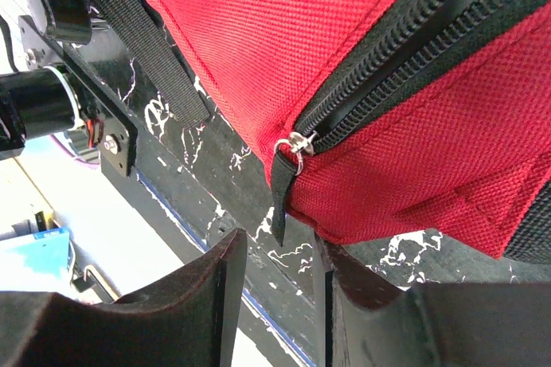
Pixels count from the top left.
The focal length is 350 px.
the black zip near <439, 20> L/R - right
range to the black zip near <439, 20> - 2.6 in
